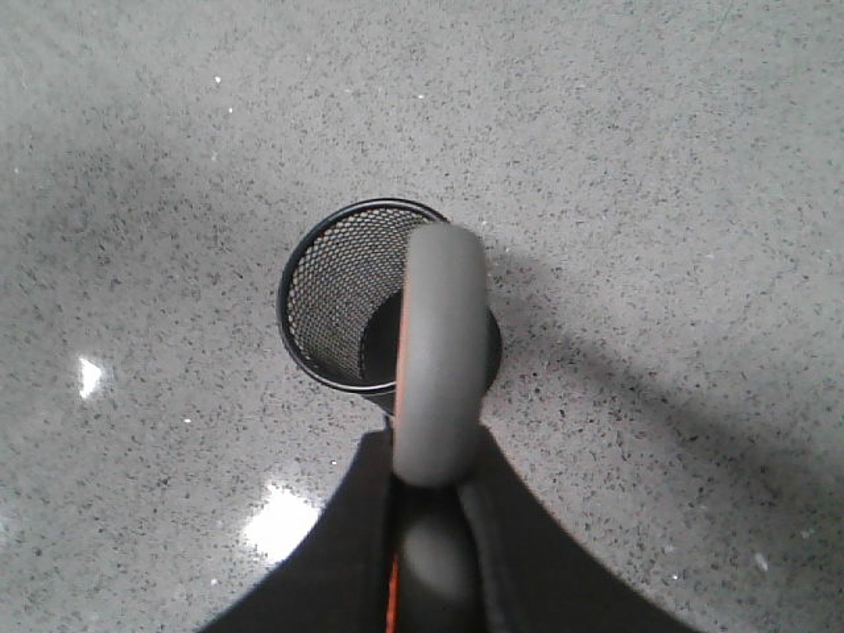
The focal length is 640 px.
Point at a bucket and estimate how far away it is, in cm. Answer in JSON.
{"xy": [384, 297], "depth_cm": 37.2}
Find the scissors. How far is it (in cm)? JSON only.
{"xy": [439, 364], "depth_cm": 8.4}
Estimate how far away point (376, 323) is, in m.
0.371
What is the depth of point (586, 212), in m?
0.370
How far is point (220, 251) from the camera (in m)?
0.423
